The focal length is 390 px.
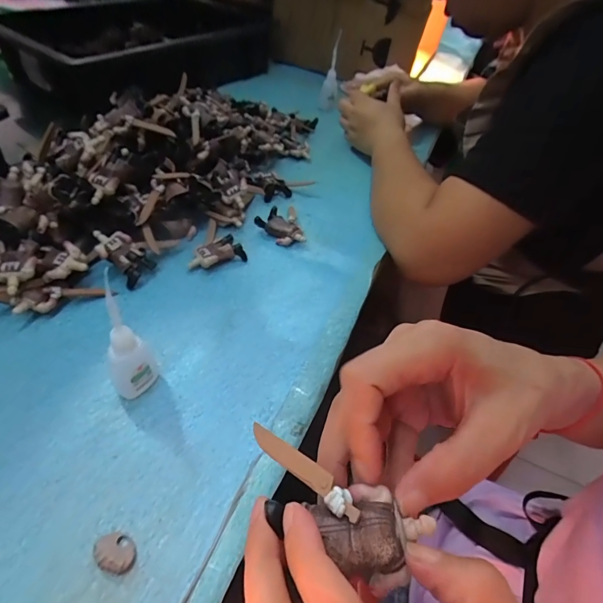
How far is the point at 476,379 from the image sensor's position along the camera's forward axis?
160mm

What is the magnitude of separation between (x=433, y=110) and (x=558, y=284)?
37.2 cm

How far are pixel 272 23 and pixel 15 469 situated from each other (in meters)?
0.912

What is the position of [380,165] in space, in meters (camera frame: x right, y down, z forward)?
(0.097, -0.166, 0.475)

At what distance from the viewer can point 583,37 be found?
0.363m

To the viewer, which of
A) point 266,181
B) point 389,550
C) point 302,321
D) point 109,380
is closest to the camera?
point 389,550

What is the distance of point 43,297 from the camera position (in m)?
0.336

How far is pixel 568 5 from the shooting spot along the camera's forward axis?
0.351 meters

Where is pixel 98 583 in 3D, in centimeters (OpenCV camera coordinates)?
(-11.7, 16.2, 22.3)

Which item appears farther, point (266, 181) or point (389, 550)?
point (266, 181)

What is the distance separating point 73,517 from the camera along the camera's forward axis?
0.244 m

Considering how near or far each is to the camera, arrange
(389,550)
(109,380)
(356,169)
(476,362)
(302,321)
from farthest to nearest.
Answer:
1. (356,169)
2. (302,321)
3. (109,380)
4. (476,362)
5. (389,550)

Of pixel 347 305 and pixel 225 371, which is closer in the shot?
pixel 225 371

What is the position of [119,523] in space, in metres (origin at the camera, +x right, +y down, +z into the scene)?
(-0.114, 0.140, 0.244)

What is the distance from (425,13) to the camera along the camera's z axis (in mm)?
656

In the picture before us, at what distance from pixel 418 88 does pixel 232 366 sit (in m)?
0.576

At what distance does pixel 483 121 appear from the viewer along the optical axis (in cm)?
49.4

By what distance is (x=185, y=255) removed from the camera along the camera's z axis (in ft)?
1.365

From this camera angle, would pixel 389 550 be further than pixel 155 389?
No

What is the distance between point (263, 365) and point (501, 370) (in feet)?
0.690

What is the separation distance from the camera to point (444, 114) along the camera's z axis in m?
0.699

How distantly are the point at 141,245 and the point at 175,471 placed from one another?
0.224 metres

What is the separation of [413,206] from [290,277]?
167mm
